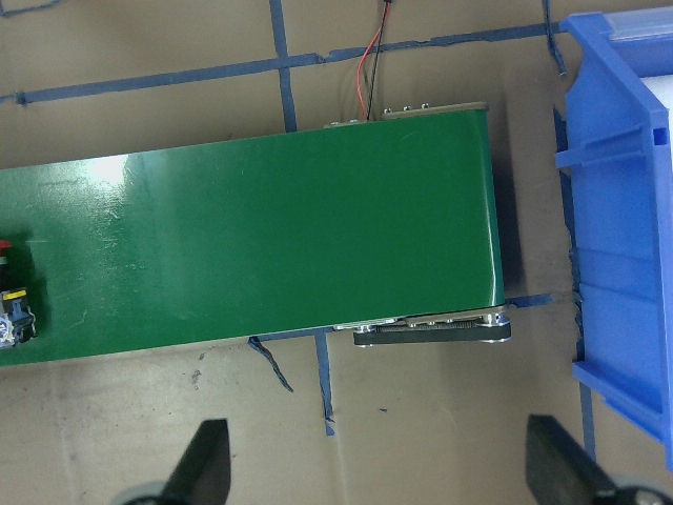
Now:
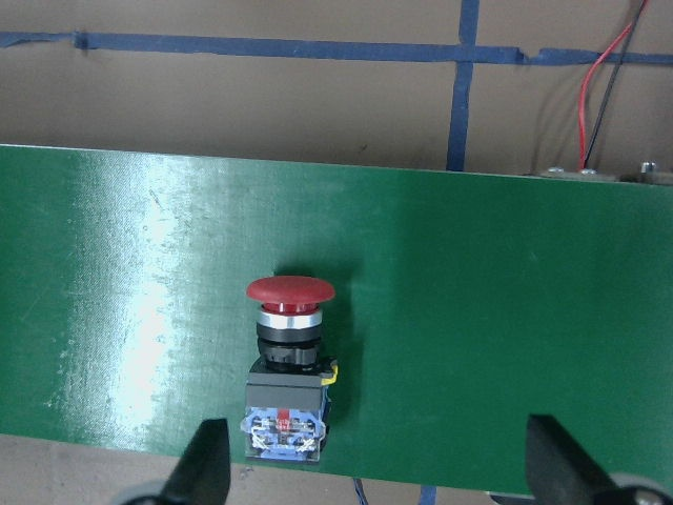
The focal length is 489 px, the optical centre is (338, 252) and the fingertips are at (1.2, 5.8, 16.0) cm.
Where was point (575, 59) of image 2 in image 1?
[353, 54]
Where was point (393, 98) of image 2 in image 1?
[242, 99]
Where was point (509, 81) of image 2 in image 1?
[314, 75]
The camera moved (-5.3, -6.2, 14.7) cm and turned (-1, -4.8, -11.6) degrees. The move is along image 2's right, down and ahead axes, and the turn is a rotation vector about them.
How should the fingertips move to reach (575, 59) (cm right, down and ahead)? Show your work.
Match in image 1: (353, 54)
Lens distortion: small
With the camera's turn undone = (353, 54) rotated by (1, 4.8, 11.6) degrees = (435, 53)
Shift in x = 435 - 575 = -140 px
Pixels from centre = 435 - 338 = 97 px
Depth = (focal length · move right - pixels from centre · move ahead) / shift = (489 · (-5.3) - 97 · 14.7) / (-140) = (-2591.7 - 1425.9) / (-140) = -4017.6 / (-140) = 28.7 cm
Right of the camera = (x - centre x) · depth / focal length = (575 - 338) · 28.7 / 489 = 13.9 cm
Down from the camera = (y - centre y) · depth / focal length = (59 - 252) · 28.7 / 489 = -11.3 cm
From the fingertips = (right, down, depth) - fingertips = (13.9, -11.3, 28.7) - (1.2, 5.8, 16.0) = (12.7, -17.1, 12.7) cm
Would closing now pinch that exact spot? no
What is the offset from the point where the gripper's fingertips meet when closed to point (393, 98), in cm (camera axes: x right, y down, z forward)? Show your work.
Match in image 1: (242, 99)
Lens distortion: small
With the camera's turn undone = (242, 99) rotated by (1, 4.8, 11.6) degrees = (317, 79)
Shift in x = 317 - 393 = -76 px
Pixels from centre = 317 - 338 = -21 px
Depth = (focal length · move right - pixels from centre · move ahead) / shift = (489 · (-5.3) - (-21) · 14.7) / (-76) = (-2591.7 - (-308.7)) / (-76) = -2283 / (-76) = 30.0 cm
Right of the camera = (x - centre x) · depth / focal length = (393 - 338) · 30.0 / 489 = 3.4 cm
Down from the camera = (y - centre y) · depth / focal length = (98 - 252) · 30.0 / 489 = -9.4 cm
From the fingertips = (right, down, depth) - fingertips = (3.4, -9.4, 30.0) - (1.2, 5.8, 16.0) = (2.2, -15.2, 14.0) cm
Would closing now pinch that exact spot? no
